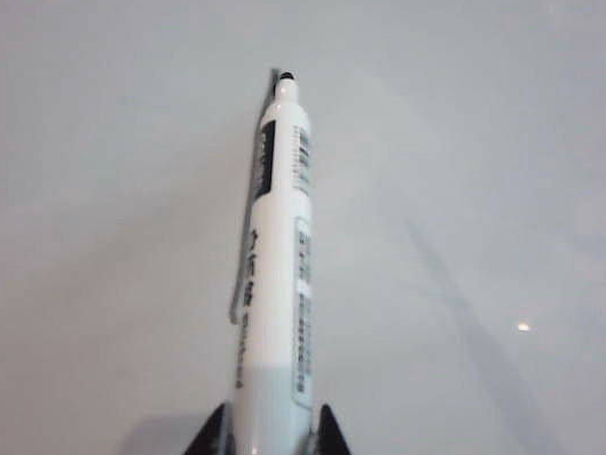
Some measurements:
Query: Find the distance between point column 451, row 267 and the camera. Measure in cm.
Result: It's about 20.1cm away.
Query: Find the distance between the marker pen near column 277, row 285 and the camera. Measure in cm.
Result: It's about 10.6cm away.
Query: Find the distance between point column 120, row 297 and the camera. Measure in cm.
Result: It's about 26.7cm away.
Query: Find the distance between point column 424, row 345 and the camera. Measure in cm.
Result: It's about 21.6cm away.
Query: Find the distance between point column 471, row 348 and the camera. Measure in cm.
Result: It's about 20.9cm away.
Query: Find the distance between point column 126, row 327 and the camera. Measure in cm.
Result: It's about 27.3cm away.
